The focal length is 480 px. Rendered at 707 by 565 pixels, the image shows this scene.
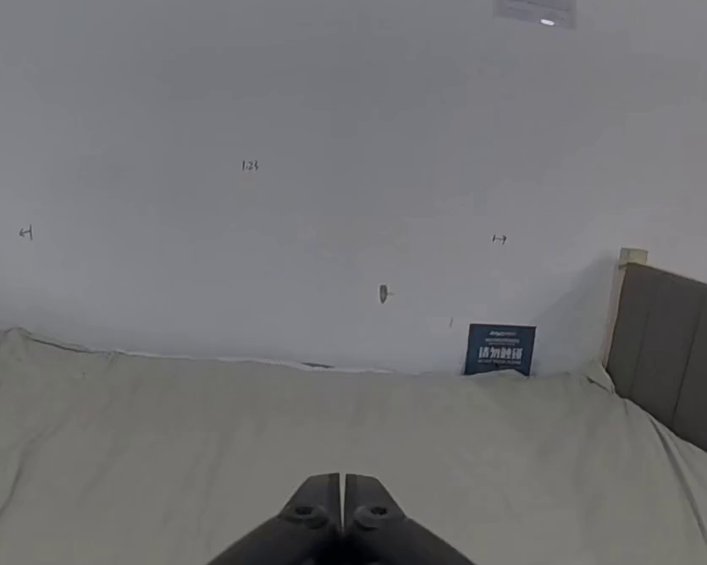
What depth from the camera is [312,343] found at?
46.54 inches

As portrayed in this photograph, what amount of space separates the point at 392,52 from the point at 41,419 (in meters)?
1.070

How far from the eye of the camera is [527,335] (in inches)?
46.69

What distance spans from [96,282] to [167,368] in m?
0.353

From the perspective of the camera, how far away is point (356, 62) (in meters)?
1.063

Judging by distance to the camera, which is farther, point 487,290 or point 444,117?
point 487,290

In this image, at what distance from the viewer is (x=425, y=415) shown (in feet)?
2.918

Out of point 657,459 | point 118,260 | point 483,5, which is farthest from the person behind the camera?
point 118,260

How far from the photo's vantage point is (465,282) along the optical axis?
1161mm

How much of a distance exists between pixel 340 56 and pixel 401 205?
1.278 feet

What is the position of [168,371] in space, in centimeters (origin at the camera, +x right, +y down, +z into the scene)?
(-40.2, 19.6, 99.0)

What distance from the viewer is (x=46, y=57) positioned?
1040mm

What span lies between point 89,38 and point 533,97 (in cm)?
115.8

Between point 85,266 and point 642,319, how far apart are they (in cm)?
137.1

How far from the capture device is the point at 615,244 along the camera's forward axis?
3.760ft

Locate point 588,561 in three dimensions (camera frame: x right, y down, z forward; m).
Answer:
(0.282, 0.337, 0.473)

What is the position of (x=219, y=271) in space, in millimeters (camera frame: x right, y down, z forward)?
(-328, -25, 1150)

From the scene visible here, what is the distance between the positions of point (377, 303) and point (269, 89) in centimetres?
57.9

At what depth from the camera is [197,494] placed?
0.583 m

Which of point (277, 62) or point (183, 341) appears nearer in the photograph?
point (277, 62)

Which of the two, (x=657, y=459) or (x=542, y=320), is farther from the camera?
(x=542, y=320)

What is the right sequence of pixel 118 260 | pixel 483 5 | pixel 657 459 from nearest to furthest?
pixel 657 459
pixel 483 5
pixel 118 260

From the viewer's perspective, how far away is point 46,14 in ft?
3.326
